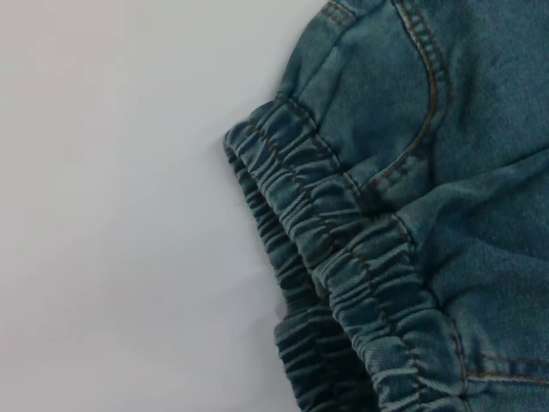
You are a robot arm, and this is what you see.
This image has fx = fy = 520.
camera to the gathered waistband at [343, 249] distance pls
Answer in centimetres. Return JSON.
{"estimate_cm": 24.0}
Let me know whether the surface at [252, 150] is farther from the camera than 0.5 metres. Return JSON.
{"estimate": false}
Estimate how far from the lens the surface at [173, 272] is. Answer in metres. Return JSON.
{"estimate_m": 0.284}
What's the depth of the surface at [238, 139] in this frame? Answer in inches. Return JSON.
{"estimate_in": 10.8}
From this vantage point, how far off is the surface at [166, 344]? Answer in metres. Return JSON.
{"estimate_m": 0.278}
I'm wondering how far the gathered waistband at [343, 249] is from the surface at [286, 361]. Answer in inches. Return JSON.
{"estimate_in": 2.6}
